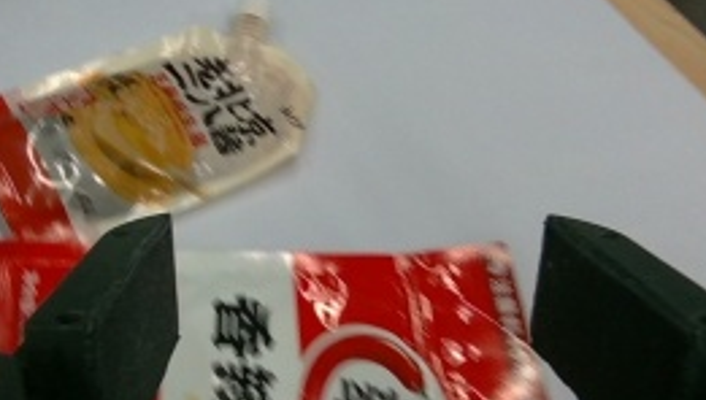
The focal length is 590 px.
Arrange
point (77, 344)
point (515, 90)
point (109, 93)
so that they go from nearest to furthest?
point (77, 344)
point (109, 93)
point (515, 90)

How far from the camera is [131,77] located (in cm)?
27.3

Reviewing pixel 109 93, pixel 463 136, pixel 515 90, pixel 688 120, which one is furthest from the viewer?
pixel 688 120

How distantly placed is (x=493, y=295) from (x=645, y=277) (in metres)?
0.193

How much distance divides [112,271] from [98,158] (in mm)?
183

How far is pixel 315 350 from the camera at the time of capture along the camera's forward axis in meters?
0.243

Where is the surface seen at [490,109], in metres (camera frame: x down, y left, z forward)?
(-0.052, -0.078, 0.346)

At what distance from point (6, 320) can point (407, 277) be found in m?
0.166

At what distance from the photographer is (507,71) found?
1.200ft

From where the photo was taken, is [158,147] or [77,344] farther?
[158,147]

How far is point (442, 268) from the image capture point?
276 millimetres

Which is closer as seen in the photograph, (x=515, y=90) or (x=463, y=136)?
(x=463, y=136)

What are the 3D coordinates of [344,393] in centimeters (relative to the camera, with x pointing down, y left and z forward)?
(7.8, 0.4, 23.6)

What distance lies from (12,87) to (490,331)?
24.9 centimetres

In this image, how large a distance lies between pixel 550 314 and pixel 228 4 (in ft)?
0.946

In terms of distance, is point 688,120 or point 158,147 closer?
point 158,147

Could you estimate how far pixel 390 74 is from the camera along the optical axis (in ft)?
1.111

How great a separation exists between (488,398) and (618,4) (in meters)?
0.348

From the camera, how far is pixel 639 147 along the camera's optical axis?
36.2cm

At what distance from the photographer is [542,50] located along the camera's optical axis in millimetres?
384

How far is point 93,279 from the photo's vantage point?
0.074 metres

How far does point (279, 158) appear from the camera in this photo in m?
0.281

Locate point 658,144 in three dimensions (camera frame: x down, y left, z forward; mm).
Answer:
(-33, -182, 368)
